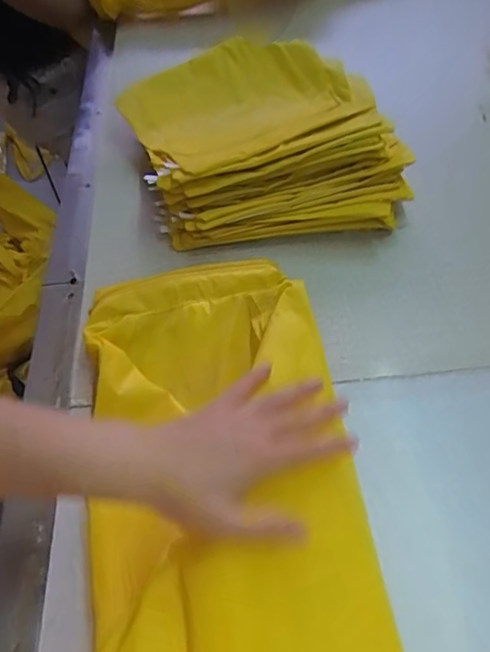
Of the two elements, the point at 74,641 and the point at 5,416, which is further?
the point at 74,641

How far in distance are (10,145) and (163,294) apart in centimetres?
158.5

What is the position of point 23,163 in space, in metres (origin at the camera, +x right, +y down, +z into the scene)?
(-0.825, -0.606, 1.900)

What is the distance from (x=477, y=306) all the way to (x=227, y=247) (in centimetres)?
29.0

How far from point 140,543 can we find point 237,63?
666mm

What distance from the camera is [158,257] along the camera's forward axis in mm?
634

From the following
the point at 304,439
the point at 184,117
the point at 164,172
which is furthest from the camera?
the point at 184,117

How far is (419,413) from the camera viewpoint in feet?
1.605

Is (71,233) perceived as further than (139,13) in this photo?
No

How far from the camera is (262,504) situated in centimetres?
31.7

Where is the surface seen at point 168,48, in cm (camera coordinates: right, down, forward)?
(-16.5, -59.6, 109.5)

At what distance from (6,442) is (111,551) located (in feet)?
0.508

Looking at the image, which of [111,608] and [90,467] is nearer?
[90,467]

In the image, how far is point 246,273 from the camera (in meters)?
0.543

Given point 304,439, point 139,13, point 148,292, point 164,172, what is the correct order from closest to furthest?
point 304,439, point 148,292, point 164,172, point 139,13

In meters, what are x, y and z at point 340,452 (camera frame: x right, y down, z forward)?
(0.067, 0.088, 0.354)

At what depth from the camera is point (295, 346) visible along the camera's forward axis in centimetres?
42.9

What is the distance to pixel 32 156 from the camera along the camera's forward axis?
1.815 m

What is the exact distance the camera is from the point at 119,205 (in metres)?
0.843

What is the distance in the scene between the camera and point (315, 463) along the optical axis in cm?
34.4

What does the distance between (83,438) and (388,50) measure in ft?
2.620

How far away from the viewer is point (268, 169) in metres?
0.600

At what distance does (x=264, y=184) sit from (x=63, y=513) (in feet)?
1.344
